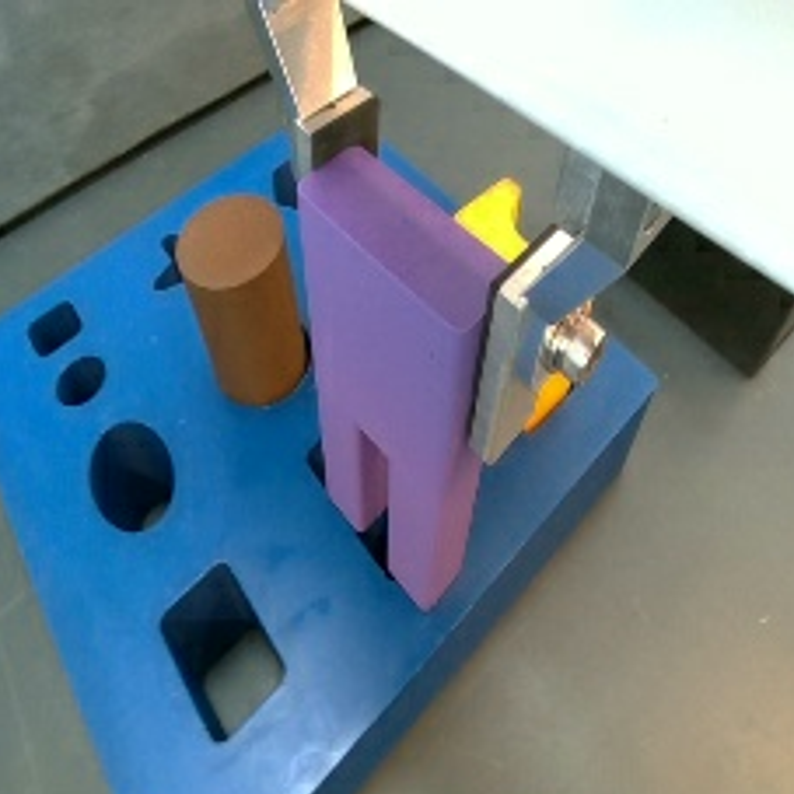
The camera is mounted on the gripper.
* **the brown cylinder compared to the purple block, nearer:** purple block
* **width (the brown cylinder) (cm):** 3
